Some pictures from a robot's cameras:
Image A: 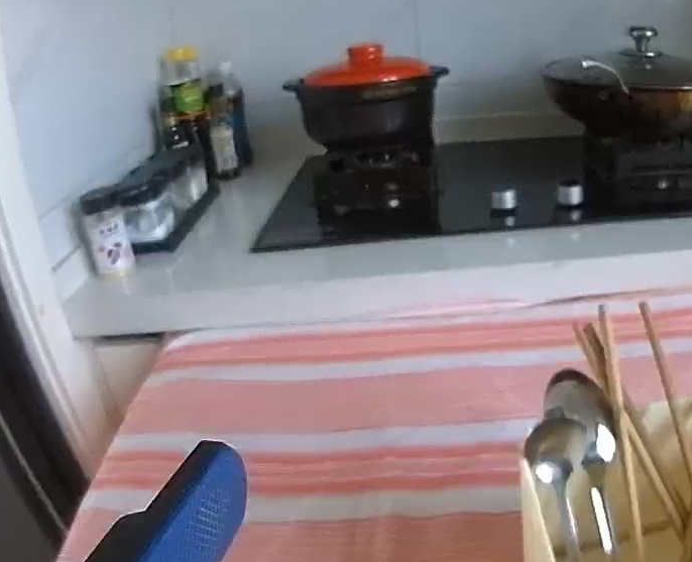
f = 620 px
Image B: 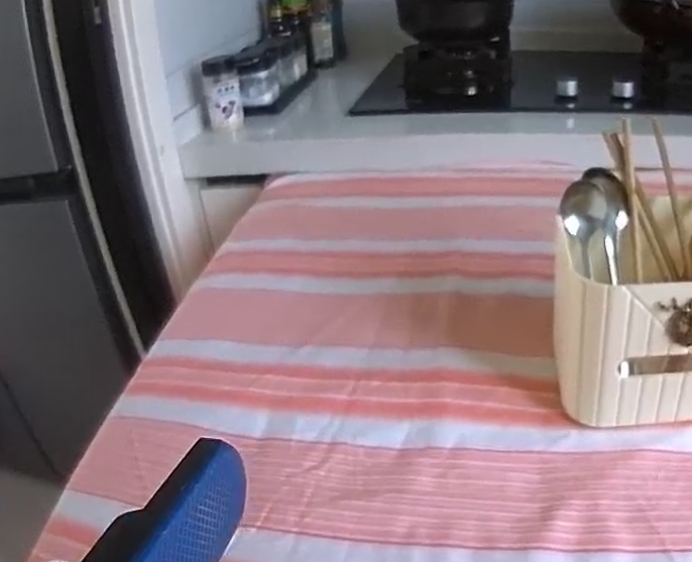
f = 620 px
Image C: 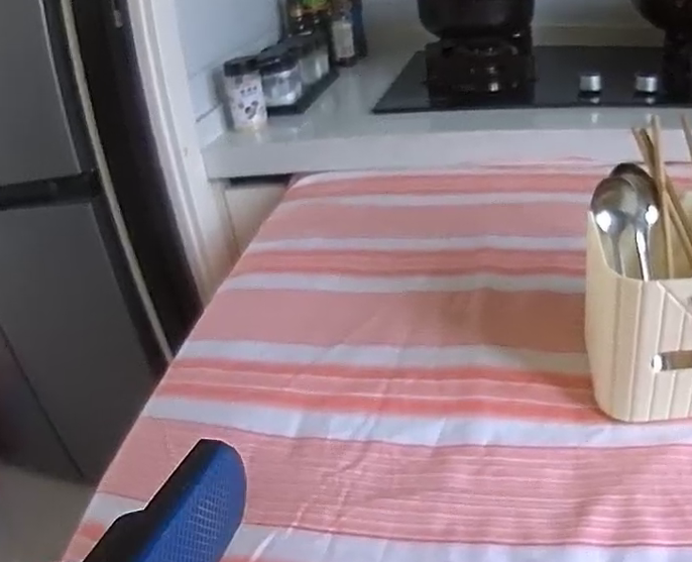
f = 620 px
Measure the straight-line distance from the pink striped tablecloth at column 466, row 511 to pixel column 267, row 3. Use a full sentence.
Going straight from the pink striped tablecloth at column 466, row 511 to pixel column 267, row 3 covers 41.3 inches.

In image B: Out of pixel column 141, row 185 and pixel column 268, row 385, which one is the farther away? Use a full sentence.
Of pixel column 141, row 185 and pixel column 268, row 385, the one farther from the camera is pixel column 141, row 185.

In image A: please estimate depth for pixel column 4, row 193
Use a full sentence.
Relative to the camera, pixel column 4, row 193 sits at a depth of 25.6 inches.

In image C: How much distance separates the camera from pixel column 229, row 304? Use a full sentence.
The distance from the camera to pixel column 229, row 304 is 25.1 inches.

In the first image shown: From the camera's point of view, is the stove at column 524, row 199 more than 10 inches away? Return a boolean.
True

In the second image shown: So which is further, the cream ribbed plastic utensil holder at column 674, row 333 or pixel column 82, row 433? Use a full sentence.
Ranking the cream ribbed plastic utensil holder at column 674, row 333 and pixel column 82, row 433 by depth, the farther comes out as pixel column 82, row 433.

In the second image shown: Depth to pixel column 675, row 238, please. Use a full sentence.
Measured from the camera, pixel column 675, row 238 is 17.4 inches away.

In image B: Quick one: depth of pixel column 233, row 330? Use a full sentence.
Along the camera's viewing axis, pixel column 233, row 330 is 23.1 inches out.

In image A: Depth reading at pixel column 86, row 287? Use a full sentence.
Seen from the camera, pixel column 86, row 287 lies at a depth of 31.5 inches.

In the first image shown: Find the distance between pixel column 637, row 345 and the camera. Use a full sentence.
The photo places pixel column 637, row 345 at a depth of 23.2 inches.

